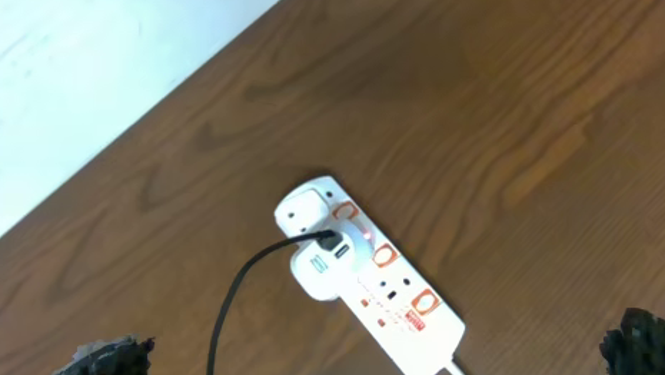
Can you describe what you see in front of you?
I see a white power strip lying at an angle on a brown wood-grain surface. White plugs or adapters are in some of its sockets, and a black cable runs from one of them. There is a pale area in the upper left, and dark parts of my gripper show at the bottom edges.

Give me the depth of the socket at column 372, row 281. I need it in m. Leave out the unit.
0.409

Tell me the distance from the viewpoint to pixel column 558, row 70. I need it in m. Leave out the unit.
0.453

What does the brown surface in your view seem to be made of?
It seems to be made of wood or a wood-look laminate.

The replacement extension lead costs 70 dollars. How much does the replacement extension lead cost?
70 dollars

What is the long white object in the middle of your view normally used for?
It is used to power several electrical devices from one supply.

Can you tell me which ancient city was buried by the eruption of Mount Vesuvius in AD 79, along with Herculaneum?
Pompeii

